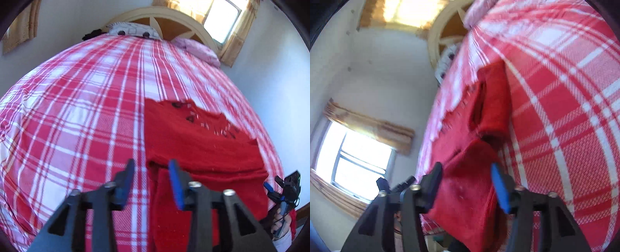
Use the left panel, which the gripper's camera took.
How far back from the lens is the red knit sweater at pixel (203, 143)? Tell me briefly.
It's roughly 9.5 inches from the lens.
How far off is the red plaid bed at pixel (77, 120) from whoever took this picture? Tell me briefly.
Its depth is about 7.9 inches.
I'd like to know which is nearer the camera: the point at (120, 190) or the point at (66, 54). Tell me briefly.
The point at (120, 190) is in front.
